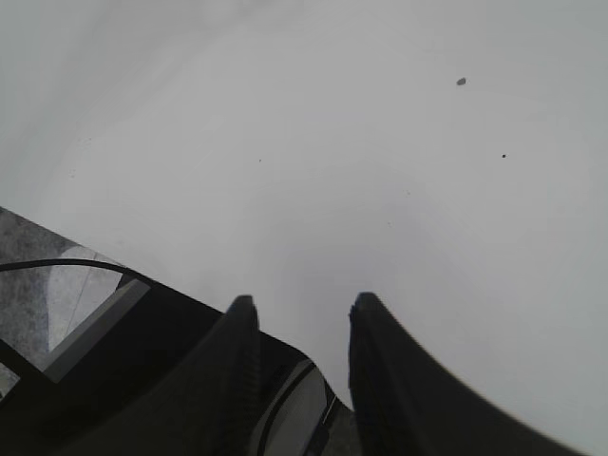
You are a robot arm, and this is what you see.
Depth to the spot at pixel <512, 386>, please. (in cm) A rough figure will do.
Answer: 34 cm
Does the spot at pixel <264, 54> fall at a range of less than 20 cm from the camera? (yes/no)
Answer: no
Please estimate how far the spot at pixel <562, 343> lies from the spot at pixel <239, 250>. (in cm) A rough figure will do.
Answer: 25 cm
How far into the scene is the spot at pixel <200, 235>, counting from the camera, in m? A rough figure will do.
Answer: 0.38 m
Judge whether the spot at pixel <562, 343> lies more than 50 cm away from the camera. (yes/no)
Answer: no
